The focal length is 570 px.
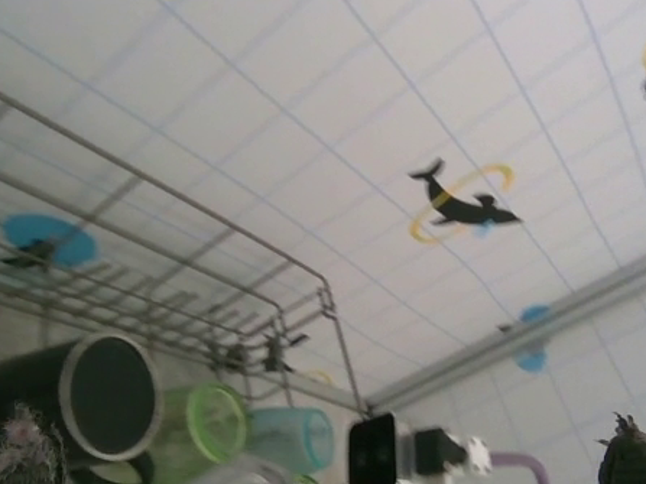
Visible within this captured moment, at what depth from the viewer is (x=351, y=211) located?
59.3 centimetres

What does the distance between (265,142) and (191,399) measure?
0.223 meters

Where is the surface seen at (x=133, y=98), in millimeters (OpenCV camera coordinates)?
(-144, -108, 434)

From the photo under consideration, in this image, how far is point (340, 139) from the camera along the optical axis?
0.514 meters

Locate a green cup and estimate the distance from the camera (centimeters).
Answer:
(213, 419), 42.4 centimeters

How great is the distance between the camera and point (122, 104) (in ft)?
1.428

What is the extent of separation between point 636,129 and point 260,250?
415 mm

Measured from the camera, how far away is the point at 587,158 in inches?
24.05

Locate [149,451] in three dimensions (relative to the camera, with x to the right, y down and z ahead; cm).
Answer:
(-12.8, 15.5, 41.0)

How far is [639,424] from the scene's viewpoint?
74.8 centimetres

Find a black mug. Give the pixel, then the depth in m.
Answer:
[80,396], 0.326 m

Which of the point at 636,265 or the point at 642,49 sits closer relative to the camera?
the point at 642,49

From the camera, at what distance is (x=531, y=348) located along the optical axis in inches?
34.31

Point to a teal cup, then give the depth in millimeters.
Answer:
(292, 439), 480 millimeters

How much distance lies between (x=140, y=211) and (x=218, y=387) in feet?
0.610

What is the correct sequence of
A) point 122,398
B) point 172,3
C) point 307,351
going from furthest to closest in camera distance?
1. point 307,351
2. point 172,3
3. point 122,398

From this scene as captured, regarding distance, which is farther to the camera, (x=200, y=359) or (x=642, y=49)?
(x=200, y=359)

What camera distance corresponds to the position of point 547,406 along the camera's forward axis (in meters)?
0.826

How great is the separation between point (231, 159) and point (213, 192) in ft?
0.140

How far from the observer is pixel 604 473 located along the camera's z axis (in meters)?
0.093
